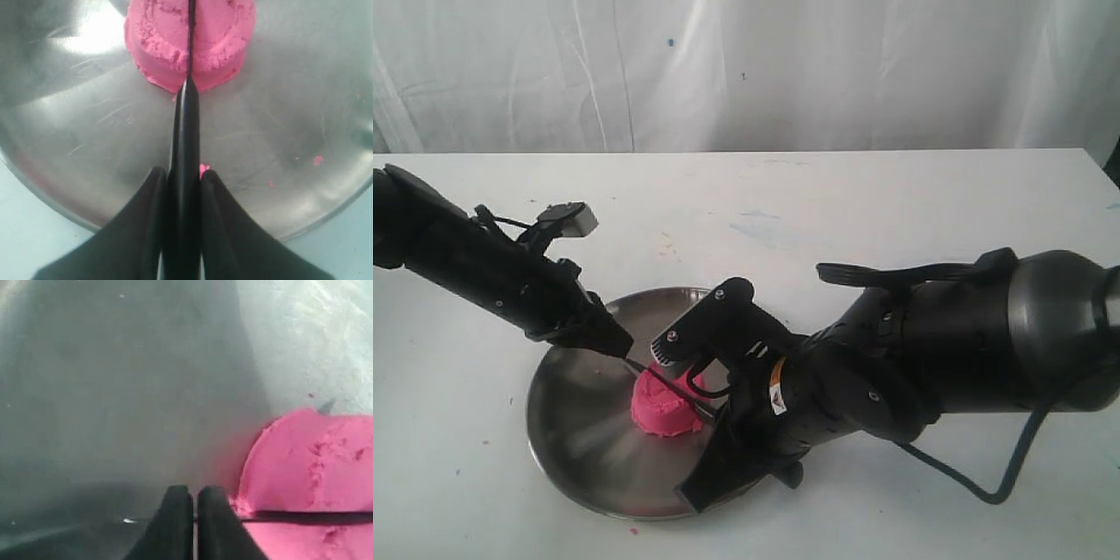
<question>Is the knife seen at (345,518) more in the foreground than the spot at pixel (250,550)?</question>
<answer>no</answer>
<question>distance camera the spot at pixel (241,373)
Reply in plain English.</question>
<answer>The distance between the camera and the spot at pixel (241,373) comes out to 16.9 centimetres.</answer>
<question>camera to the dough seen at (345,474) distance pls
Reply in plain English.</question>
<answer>The camera sees the dough seen at (345,474) at a depth of 14.5 centimetres.</answer>
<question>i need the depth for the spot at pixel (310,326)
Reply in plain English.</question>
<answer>The depth of the spot at pixel (310,326) is 18.9 centimetres.</answer>
